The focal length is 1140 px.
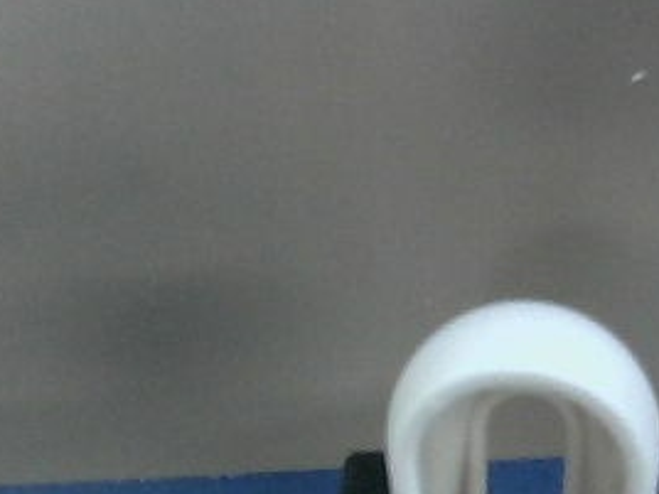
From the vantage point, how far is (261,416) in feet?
0.745

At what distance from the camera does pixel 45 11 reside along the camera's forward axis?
7.98 inches

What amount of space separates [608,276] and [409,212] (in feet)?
0.123

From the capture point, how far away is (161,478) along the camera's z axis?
0.236m

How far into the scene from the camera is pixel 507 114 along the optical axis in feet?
0.632

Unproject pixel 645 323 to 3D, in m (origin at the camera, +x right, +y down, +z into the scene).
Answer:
(0.057, 0.014, 0.201)

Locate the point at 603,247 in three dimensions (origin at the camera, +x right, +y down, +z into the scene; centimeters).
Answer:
(4.8, 0.0, 19.8)

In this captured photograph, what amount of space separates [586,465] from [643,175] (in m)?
0.069

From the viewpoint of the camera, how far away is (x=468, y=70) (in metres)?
0.191

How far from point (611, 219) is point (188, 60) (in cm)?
7.9

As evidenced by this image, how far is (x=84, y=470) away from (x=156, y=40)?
0.093 m

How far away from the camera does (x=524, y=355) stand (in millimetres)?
129

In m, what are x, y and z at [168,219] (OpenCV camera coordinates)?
(-0.030, -0.005, 0.215)

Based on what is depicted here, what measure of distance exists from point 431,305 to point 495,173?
29 millimetres

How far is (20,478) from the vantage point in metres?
0.243

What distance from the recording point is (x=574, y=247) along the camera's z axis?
19.9 cm

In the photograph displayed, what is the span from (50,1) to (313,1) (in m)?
0.046

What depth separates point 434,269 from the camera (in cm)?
20.6
